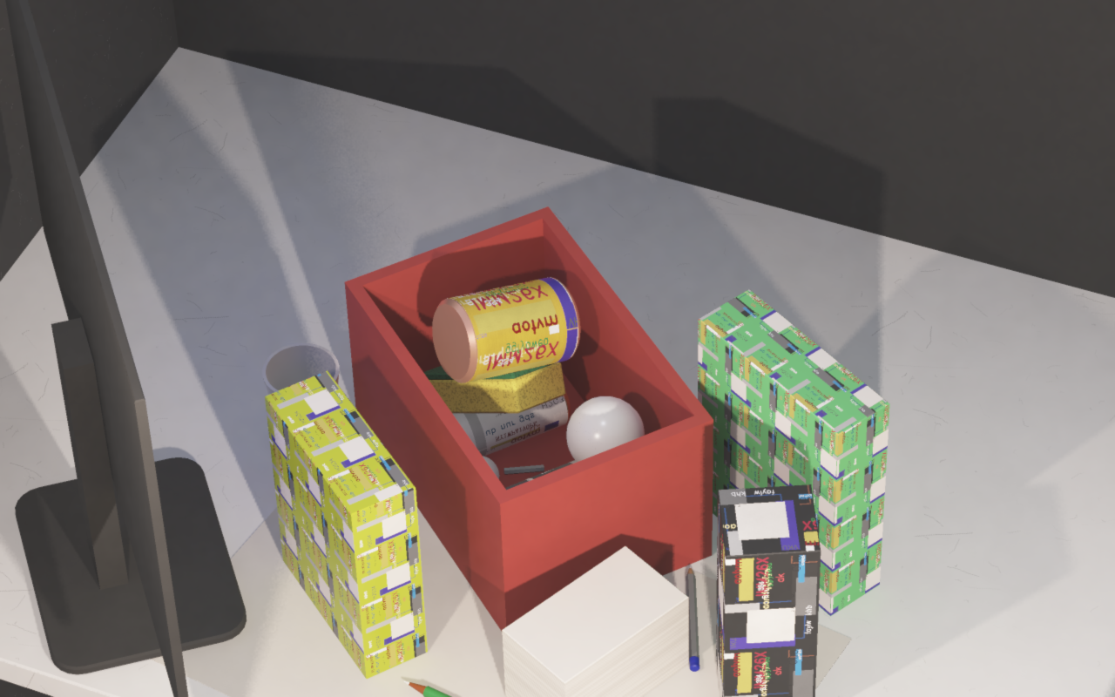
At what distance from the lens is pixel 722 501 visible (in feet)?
9.829

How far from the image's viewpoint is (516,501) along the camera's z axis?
10.035ft

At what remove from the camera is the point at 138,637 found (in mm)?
3169

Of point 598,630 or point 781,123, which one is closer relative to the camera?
point 598,630

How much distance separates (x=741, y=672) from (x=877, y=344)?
0.470 meters

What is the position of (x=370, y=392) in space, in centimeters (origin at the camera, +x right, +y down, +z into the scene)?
(-16.5, 3.9, 328.9)

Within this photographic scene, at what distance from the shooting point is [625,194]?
11.695 ft

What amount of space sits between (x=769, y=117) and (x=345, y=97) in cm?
45.7

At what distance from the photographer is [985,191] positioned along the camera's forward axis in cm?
342.4

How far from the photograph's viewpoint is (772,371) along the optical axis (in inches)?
121.07

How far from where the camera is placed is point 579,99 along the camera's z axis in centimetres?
355.6

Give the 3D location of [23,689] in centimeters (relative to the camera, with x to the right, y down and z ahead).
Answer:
(-54.6, 34.8, 379.9)

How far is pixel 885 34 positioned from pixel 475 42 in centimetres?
43.2

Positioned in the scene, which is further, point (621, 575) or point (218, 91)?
point (218, 91)

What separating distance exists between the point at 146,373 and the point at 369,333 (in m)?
0.284

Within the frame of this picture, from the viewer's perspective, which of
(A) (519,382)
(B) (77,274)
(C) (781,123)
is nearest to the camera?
(B) (77,274)

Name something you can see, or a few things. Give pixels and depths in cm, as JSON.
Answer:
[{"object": "box", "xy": [348, 524], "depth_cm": 301.5}, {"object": "monitor", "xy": [104, 444], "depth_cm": 309.0}]

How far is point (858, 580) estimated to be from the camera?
3.177 m
